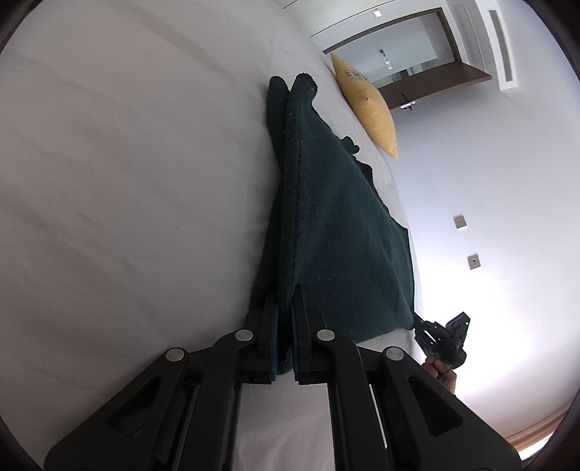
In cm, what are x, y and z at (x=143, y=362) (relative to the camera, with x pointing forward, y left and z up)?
(6.0, 5.2, -4.8)

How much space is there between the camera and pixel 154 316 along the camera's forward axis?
0.071m

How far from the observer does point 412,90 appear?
6.631 ft

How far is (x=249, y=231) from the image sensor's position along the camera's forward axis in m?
0.130

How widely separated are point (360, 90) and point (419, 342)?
861 mm

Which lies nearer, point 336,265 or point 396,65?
point 336,265

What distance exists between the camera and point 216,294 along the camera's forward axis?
98 millimetres

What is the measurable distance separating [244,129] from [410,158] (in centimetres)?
233.8

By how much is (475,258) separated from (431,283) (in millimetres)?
442

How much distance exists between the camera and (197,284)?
0.301ft

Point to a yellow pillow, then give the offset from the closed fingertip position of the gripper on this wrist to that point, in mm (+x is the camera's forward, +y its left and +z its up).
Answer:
(370, 109), offset (598, -332, 515)

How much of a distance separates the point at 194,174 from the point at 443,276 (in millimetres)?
1935

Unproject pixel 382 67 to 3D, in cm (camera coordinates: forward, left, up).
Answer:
(282.8, -169.5, 287.0)

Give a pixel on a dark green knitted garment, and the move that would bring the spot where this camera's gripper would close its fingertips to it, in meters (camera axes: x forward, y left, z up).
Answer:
[337,225], offset (0.074, -0.049, 0.042)

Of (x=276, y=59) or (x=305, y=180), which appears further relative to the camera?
(x=276, y=59)

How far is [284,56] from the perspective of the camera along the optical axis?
31.9 centimetres

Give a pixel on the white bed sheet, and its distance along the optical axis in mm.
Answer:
[127, 174], 75 mm

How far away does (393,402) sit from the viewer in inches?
1.90

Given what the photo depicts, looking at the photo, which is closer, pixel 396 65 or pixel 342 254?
pixel 342 254

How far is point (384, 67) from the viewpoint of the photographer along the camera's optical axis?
280.5 cm
